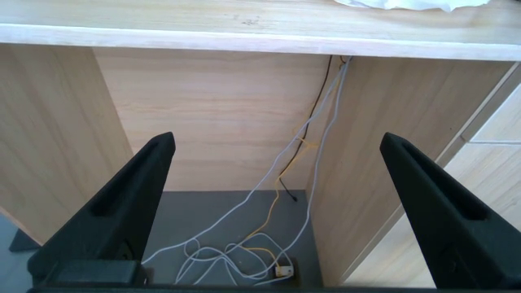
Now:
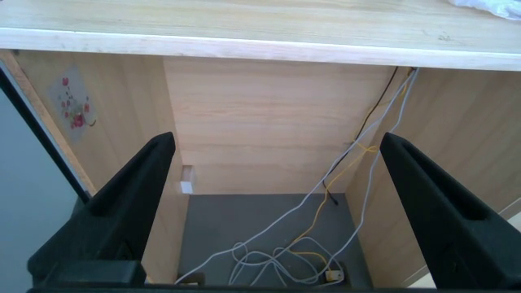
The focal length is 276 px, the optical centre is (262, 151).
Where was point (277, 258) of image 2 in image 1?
[228, 254]
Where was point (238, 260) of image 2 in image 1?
[189, 256]
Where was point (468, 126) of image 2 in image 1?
[380, 118]
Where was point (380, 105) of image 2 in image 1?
[320, 100]
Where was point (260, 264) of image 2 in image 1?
[210, 259]
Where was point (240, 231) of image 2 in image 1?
[195, 226]
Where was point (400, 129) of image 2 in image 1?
[336, 123]
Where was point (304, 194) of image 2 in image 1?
[264, 191]
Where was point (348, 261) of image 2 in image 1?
[299, 257]
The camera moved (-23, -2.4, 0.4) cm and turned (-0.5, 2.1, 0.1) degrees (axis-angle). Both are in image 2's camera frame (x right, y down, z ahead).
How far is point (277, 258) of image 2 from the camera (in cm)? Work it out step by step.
Same point in image 1: (228, 254)
Lens distortion: small
Without the rotation = (228, 254) rotated by (0.5, -2.1, -0.1) degrees = (218, 252)
Disparity in x = 218 - 277 = -59 px
Pixels from centre = 218 - 262 = -44 px
Depth = (focal length × move right - pixels from centre × move ahead) / disparity = (276 × (-23) - (-44) × 0.4) / (-59) = (-6348 - (-17.6)) / (-59) = -6330.4 / (-59) = 107.3 cm
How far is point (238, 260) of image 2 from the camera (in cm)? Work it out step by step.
Same point in image 1: (189, 256)
Lens distortion: small
Without the rotation = (189, 256) rotated by (0.5, -2.1, -0.1) degrees = (179, 254)
Disparity in x = 179 - 238 = -59 px
Pixels from centre = 179 - 262 = -83 px
Depth = (focal length × move right - pixels from centre × move ahead) / disparity = (276 × (-23) - (-83) × 0.4) / (-59) = (-6348 - (-33.2)) / (-59) = -6314.8 / (-59) = 107.0 cm
